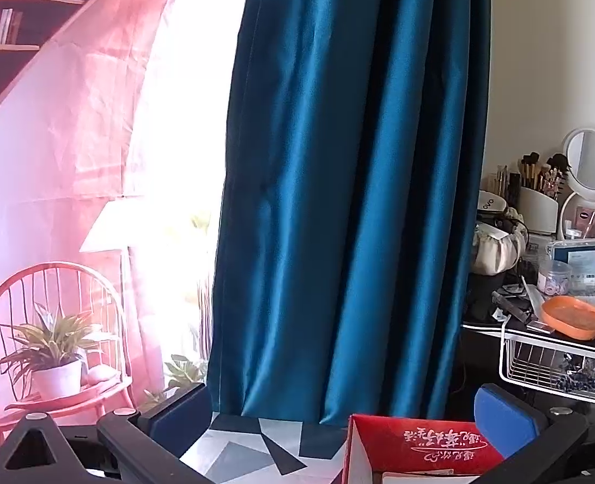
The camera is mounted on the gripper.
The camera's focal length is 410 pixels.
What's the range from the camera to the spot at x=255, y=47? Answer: About 55.4 centimeters from the camera.
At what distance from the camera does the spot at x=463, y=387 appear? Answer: Approximately 105.3 centimeters.
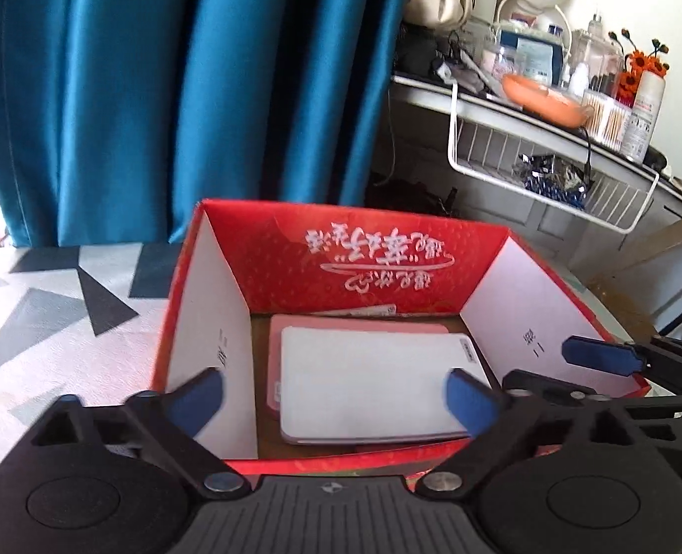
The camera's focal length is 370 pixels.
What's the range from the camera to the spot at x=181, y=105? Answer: About 34.7 centimeters from the camera.
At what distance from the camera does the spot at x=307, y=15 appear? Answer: Approximately 34.4 centimeters.
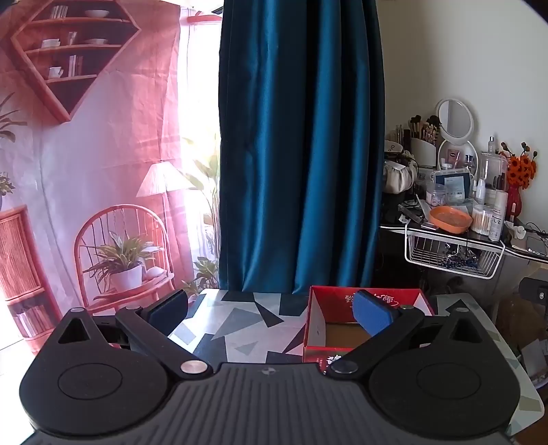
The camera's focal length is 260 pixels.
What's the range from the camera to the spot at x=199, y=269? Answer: About 119.1 centimeters from the camera.
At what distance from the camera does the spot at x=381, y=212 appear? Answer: Approximately 75.4 centimeters.
